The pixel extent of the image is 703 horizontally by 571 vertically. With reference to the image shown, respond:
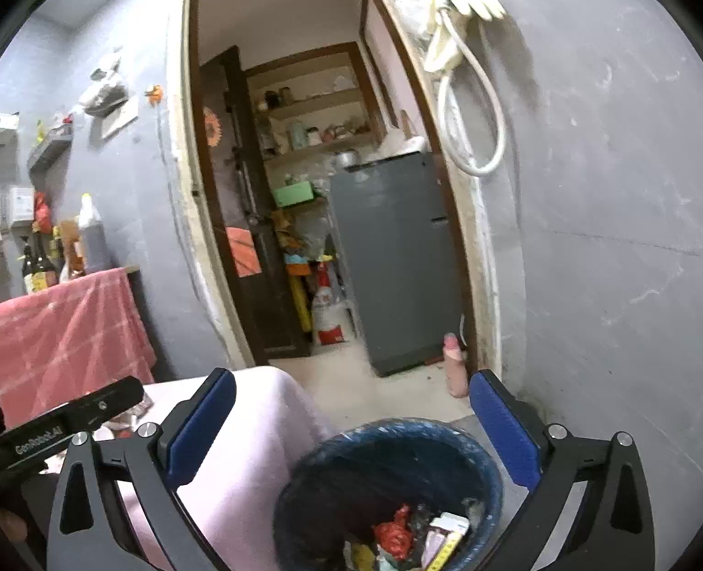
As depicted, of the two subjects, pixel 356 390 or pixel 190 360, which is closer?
pixel 190 360

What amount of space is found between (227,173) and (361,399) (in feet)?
4.373

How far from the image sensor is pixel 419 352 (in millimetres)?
1138

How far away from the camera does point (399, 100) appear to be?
1.361m

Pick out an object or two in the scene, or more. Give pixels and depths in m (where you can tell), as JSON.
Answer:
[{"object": "round blue plastic-lined trash bin", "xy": [443, 434], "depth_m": 0.326}, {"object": "yellow strip", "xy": [445, 552]}]

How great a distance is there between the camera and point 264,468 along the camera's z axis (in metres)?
0.214

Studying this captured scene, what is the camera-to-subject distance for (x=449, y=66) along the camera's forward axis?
1.528 feet

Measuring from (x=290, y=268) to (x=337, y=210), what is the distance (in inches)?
25.24

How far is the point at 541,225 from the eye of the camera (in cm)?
53.9

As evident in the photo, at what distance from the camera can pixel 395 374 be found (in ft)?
3.840

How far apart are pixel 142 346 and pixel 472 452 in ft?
2.587

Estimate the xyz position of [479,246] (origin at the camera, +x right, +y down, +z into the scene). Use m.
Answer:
(0.332, -0.101, 0.673)

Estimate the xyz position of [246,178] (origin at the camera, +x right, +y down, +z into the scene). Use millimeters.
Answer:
(-564, -578, 1370)

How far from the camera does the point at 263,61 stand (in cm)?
154.8

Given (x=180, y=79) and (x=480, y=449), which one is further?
(x=180, y=79)

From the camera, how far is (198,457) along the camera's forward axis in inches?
2.73

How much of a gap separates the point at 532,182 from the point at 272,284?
129.7 cm

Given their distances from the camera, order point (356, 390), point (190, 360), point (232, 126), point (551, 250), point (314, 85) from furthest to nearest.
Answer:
1. point (314, 85)
2. point (232, 126)
3. point (356, 390)
4. point (190, 360)
5. point (551, 250)
